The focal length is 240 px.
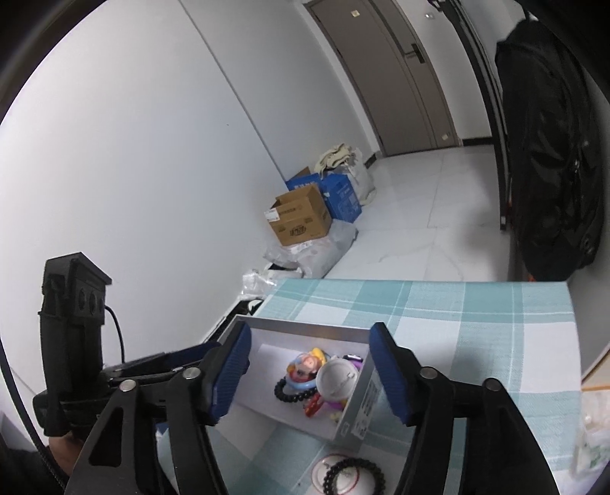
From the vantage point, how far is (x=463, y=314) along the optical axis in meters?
0.208

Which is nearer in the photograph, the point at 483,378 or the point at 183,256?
the point at 483,378

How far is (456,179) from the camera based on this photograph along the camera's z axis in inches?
49.90

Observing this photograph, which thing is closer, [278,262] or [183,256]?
[183,256]

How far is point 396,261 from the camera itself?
3.140ft

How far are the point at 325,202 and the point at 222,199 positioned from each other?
0.546 meters

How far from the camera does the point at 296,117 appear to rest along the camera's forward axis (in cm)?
136.9

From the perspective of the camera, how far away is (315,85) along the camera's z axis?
1.503 m

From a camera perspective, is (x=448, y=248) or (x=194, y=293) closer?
(x=448, y=248)

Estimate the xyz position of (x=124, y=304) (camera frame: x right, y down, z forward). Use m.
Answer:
(-0.733, 0.157, 0.695)

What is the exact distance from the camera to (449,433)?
0.144ft

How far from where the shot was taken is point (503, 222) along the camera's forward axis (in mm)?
714

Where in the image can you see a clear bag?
(591, 449)

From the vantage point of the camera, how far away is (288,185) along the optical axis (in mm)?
1325

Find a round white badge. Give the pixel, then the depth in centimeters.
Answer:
[337,381], 19.2 centimeters

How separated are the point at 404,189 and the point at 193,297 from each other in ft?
4.663

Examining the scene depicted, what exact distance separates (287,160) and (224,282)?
32.07 inches

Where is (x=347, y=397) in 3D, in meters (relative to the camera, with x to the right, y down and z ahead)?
(0.032, 0.119, 0.184)

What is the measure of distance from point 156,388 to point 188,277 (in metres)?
0.979
